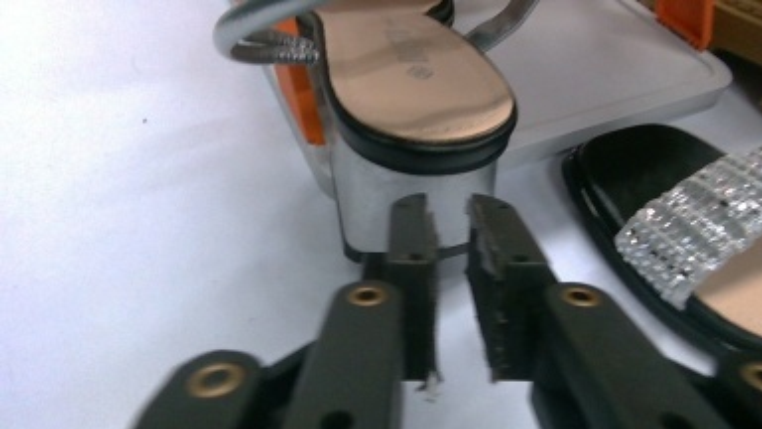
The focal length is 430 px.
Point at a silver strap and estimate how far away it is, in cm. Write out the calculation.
Pixel: (735, 201)
Endpoints: (706, 164), (759, 236)
Span in pixels = sqrt((759 - 706)**2 + (236 - 164)**2) = 89 px
True span ~ 3.0 cm
Depth = focal length * true span / span in pixels = 430 * 3.0 / 89 = 14.5 cm
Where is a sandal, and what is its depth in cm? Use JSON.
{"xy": [713, 225], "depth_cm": 13.6}
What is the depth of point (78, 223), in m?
0.15
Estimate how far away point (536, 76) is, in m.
0.22
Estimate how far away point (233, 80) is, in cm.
20.6
